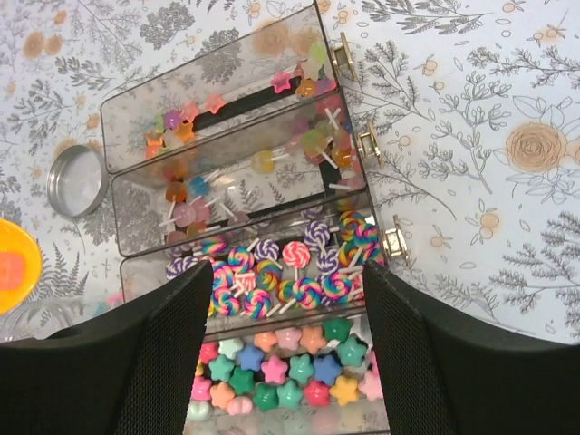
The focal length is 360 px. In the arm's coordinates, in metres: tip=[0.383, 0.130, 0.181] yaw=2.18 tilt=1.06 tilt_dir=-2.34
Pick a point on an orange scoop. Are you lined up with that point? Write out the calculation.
Orange scoop: pixel (21, 258)
Going straight down, the gripper lands at: (348, 272)
Error right in the picture ≈ -0.129 m
Error up in the picture ≈ 0.004 m
Picture right, in the arm's axes = (cos(yaw), sin(yaw)) = (cos(2.18), sin(2.18)) = (-0.572, 0.820)
Picture up, in the arm's axes = (-sin(yaw), cos(yaw)) = (-0.820, -0.572)
Move = error right × picture right + error up × picture up = -0.129 × (-0.572, 0.820) + 0.004 × (-0.820, -0.572) = (0.071, -0.108) m
New position = tip + move = (0.383, 0.130) + (0.071, -0.108) = (0.454, 0.022) m
Length of the move = √(0.071² + (-0.108)²) = 0.129 m
Lined up (within 0.02 m)? 0.129 ≥ 0.02, so no
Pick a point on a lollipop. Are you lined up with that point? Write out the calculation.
Lollipop: pixel (294, 254)
Going straight down, the gripper lands at: (348, 272)
Error right in the picture ≈ -0.051 m
Error up in the picture ≈ 0.016 m
Picture right, in the arm's axes = (cos(yaw), sin(yaw)) = (cos(2.18), sin(2.18)) = (-0.572, 0.820)
Picture up, in the arm's axes = (-sin(yaw), cos(yaw)) = (-0.820, -0.572)
Move = error right × picture right + error up × picture up = -0.051 × (-0.572, 0.820) + 0.016 × (-0.820, -0.572) = (0.016, -0.051) m
New position = tip + move = (0.383, 0.130) + (0.016, -0.051) = (0.399, 0.079) m
Length of the move = √(0.016² + (-0.051)²) = 0.053 m
Lined up (within 0.02 m)? 0.053 ≥ 0.02, so no
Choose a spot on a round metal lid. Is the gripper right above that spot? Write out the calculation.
Round metal lid: pixel (77, 183)
Going straight down, the gripper lands at: (348, 272)
Error right in the picture ≈ -0.328 m
Error up in the picture ≈ 0.107 m
Picture right, in the arm's axes = (cos(yaw), sin(yaw)) = (cos(2.18), sin(2.18)) = (-0.572, 0.820)
Picture up, in the arm's axes = (-sin(yaw), cos(yaw)) = (-0.820, -0.572)
Move = error right × picture right + error up × picture up = -0.328 × (-0.572, 0.820) + 0.107 × (-0.820, -0.572) = (0.100, -0.330) m
New position = tip + move = (0.383, 0.130) + (0.100, -0.330) = (0.483, -0.200) m
Length of the move = √(0.100² + (-0.330)²) = 0.345 m
Lined up (within 0.02 m)? 0.345 ≥ 0.02, so no
